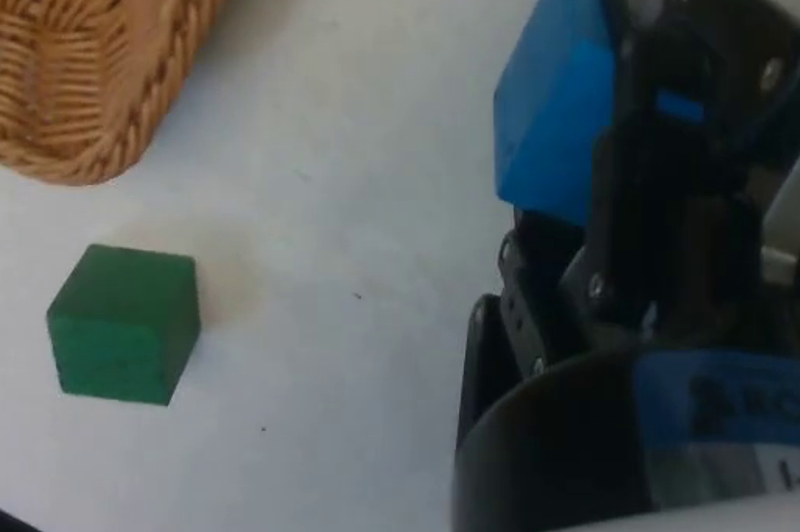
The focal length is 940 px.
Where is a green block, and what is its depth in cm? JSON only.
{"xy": [125, 310], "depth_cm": 41.2}
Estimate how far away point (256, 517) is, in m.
0.55
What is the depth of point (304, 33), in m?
0.37
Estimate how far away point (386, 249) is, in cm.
43.1
